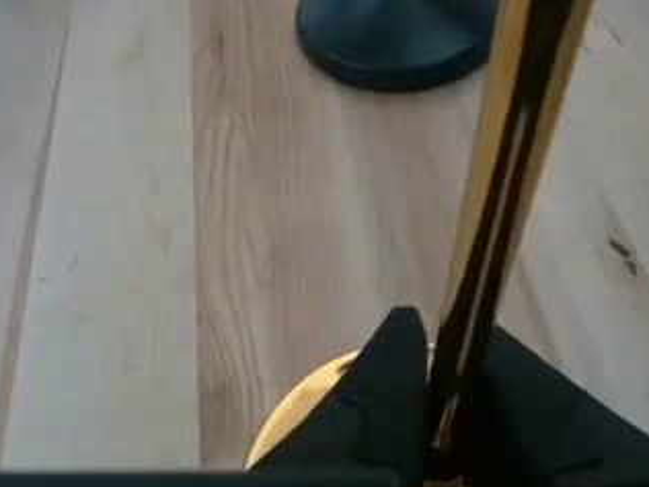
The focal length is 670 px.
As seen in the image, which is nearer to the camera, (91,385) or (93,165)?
(91,385)

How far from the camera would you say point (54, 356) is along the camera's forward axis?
16.2 centimetres

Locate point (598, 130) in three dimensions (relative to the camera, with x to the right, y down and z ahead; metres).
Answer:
(0.074, -0.030, 0.174)

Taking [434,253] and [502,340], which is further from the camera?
[434,253]

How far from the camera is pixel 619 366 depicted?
0.137 m

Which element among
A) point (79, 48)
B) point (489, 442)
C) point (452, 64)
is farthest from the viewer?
point (79, 48)

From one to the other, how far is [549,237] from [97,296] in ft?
0.365

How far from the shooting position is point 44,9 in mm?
247

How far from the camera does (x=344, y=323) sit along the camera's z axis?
0.505 ft

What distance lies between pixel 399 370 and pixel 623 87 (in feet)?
0.456

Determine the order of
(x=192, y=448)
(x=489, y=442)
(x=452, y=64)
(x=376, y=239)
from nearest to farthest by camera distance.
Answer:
(x=489, y=442) < (x=192, y=448) < (x=376, y=239) < (x=452, y=64)

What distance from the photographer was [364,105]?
19.3 centimetres

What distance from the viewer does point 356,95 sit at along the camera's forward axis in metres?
0.196

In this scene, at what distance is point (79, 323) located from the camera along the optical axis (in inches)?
6.54

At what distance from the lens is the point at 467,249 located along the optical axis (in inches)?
2.77

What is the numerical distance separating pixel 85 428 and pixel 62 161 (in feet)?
0.276

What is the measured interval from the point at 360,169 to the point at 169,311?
6.1 cm

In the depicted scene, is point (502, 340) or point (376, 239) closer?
point (502, 340)

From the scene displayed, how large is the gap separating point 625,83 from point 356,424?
0.504 feet

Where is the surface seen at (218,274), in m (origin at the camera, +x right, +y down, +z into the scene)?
(-0.026, 0.007, 0.168)

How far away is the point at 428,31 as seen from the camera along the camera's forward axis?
0.191 m

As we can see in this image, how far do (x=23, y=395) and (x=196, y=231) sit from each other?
5.5cm

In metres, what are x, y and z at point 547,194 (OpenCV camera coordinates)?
(0.057, -0.013, 0.165)
